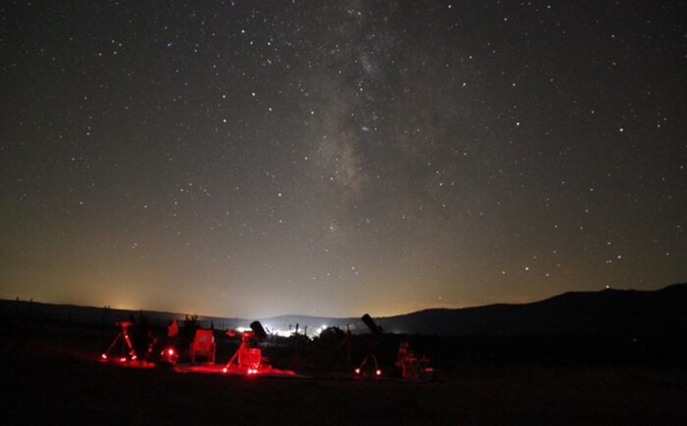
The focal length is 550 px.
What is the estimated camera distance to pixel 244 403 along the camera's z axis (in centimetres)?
941

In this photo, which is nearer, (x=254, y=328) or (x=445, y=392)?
(x=445, y=392)

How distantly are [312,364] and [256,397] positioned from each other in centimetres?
1044

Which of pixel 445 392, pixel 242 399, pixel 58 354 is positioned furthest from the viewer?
pixel 58 354

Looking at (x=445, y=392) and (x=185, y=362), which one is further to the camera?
(x=185, y=362)

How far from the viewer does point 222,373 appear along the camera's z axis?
14.1 meters

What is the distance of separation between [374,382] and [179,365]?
545 centimetres

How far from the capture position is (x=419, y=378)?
55.1 ft

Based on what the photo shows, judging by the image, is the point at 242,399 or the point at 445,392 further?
the point at 445,392

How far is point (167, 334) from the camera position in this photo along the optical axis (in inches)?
760

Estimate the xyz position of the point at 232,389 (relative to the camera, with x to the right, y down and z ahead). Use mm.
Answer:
(-2235, 3568, 11031)

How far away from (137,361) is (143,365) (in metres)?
1.38

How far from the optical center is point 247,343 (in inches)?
645

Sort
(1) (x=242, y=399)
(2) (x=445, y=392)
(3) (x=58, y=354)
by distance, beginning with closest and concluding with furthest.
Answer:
(1) (x=242, y=399) < (2) (x=445, y=392) < (3) (x=58, y=354)

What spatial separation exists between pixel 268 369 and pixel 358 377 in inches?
105

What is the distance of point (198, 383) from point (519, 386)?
956 cm

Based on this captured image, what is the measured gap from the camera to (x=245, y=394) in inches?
413

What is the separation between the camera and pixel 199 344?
16406 millimetres

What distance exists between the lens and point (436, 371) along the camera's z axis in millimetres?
17203

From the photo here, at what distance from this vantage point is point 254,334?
54.4ft

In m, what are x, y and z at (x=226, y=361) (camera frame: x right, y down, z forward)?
(-4.27, 5.40, 19.88)

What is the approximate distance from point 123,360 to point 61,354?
208cm

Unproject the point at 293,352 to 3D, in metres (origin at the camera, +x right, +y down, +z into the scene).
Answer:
(-2.20, 6.11, 23.91)
